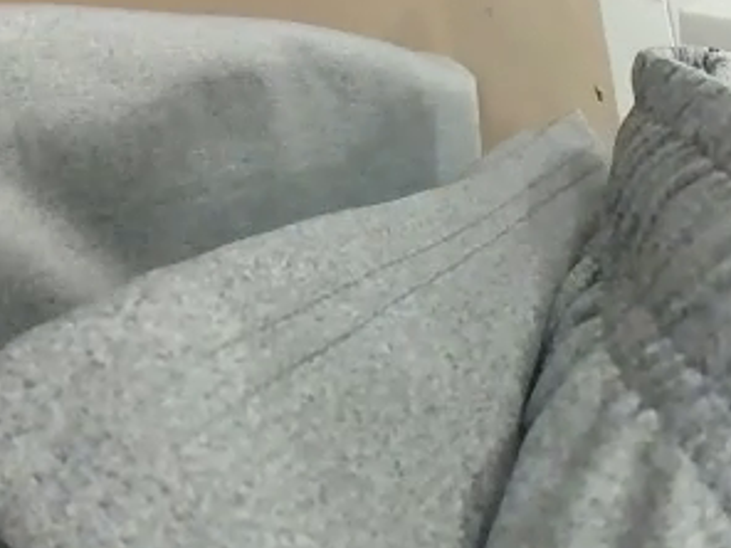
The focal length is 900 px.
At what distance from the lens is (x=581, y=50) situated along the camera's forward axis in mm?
613

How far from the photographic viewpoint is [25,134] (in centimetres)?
15.6

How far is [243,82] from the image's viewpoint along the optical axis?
21.4cm

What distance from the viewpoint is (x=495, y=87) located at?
425mm

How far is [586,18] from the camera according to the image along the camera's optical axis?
0.645m

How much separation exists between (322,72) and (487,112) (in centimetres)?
18.3

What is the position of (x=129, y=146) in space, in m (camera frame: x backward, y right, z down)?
(-0.179, -0.049, -0.027)

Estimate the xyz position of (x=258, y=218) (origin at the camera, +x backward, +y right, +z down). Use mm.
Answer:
(-222, -27, -14)

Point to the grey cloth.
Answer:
[191, 460]

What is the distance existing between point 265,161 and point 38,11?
0.076 meters

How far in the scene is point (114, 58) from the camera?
176 millimetres

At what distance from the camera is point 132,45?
7.11 inches

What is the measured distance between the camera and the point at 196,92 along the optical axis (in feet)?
0.649
